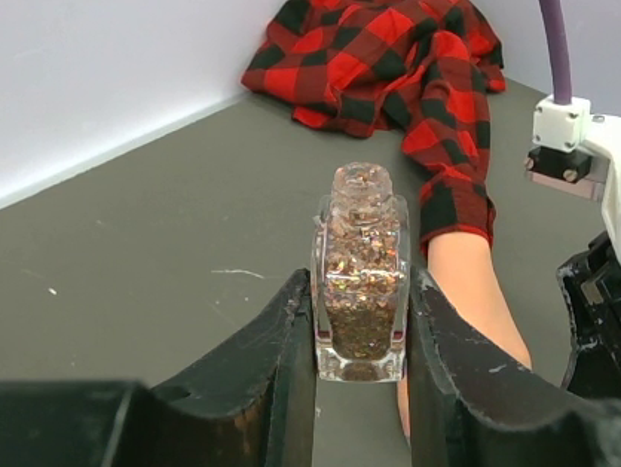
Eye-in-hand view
What's the range from the camera to point (170, 107)?
a) 237cm
b) 32cm
c) 122cm
d) 62cm
d)
Which lies at the greater depth: point (91, 219) or point (358, 433)?
a) point (91, 219)
b) point (358, 433)
a)
How much further away from here is point (162, 9) than point (115, 286)?
a) 23cm
b) 11cm
b)
what depth is point (54, 31) at
a) 32cm
b) 50cm
c) 13cm
d) 20cm
b)
Please report the distance between the lens and point (30, 11).
a) 48cm
b) 80cm
c) 29cm
d) 135cm
a)
Between point (162, 9) and point (54, 31), what's the distance?
a) 11cm
b) 7cm
a)
